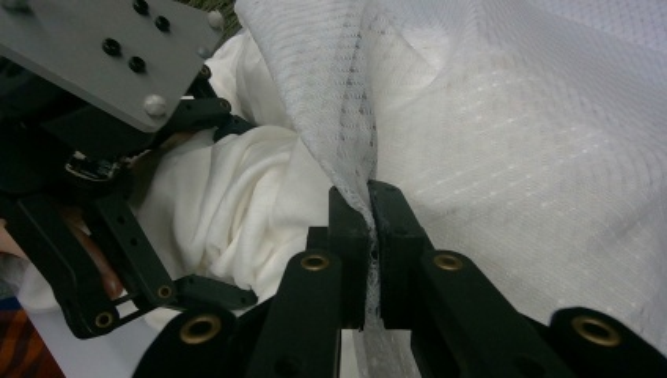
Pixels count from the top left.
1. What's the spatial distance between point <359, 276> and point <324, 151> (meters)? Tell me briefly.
It's about 0.036 metres.
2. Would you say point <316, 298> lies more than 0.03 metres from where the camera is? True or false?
True
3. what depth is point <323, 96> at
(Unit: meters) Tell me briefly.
Around 0.103 metres.
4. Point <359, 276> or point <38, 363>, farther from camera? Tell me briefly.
Point <38, 363> is the more distant one.
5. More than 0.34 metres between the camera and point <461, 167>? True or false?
False
